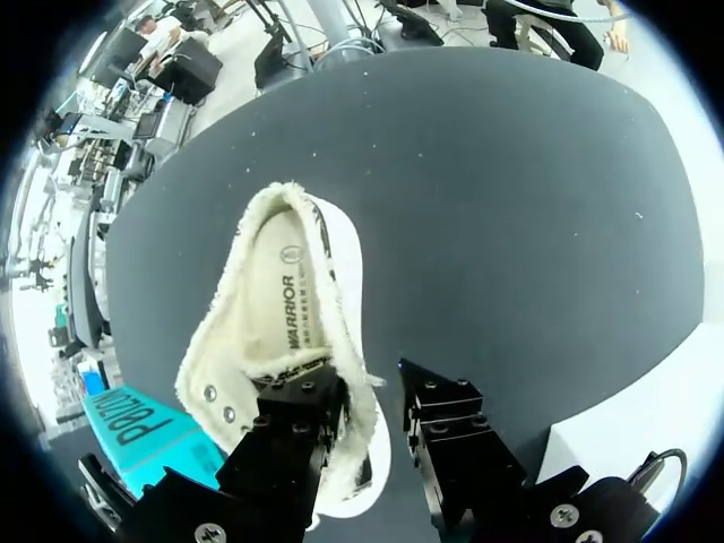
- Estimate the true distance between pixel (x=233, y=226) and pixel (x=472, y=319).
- about 8.5 in
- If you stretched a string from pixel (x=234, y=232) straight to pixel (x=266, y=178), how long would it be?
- about 2.3 in
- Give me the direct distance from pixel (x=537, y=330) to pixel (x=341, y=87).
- about 10.5 in
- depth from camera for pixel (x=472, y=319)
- about 6.0 in
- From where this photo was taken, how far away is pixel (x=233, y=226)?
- about 7.6 in
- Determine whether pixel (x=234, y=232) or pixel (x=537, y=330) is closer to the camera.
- pixel (x=537, y=330)
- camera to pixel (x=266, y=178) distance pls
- about 7.3 in
